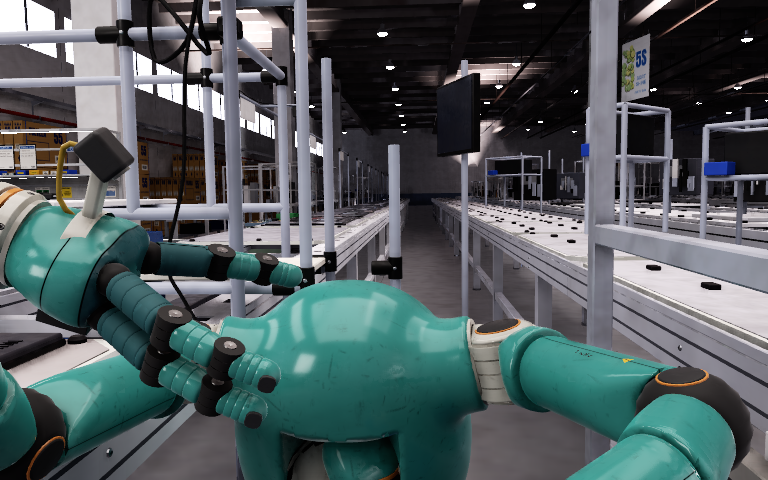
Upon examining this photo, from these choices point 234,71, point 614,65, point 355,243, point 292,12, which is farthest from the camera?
point 292,12

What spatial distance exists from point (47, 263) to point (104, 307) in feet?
0.122

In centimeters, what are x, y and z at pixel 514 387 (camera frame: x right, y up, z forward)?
(16.3, -18.4, 73.5)

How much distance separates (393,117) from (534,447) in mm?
44038

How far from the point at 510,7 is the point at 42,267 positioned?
67.755 feet

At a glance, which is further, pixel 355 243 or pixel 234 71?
pixel 355 243

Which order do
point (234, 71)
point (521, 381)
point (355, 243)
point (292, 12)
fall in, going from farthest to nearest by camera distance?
point (292, 12)
point (355, 243)
point (234, 71)
point (521, 381)

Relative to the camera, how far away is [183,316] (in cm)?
30.5

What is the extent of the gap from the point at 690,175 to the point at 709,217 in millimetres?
1342

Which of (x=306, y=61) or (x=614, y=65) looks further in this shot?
(x=306, y=61)

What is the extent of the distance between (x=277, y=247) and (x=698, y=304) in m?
3.609

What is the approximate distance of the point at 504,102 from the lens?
38820mm

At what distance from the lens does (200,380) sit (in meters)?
0.303

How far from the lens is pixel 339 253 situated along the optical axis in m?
3.336

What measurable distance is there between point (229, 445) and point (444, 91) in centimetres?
295.0

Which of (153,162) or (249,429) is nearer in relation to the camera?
(249,429)

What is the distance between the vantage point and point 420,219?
25.821 meters

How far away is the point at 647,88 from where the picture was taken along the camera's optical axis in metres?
12.956

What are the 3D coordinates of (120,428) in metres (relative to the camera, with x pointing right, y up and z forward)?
(-0.292, -0.209, 0.652)

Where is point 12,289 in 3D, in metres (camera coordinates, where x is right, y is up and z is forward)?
(-1.228, -0.164, 1.946)

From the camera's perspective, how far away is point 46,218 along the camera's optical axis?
1.091 ft

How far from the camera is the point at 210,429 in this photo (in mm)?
2975

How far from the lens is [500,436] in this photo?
284.5cm
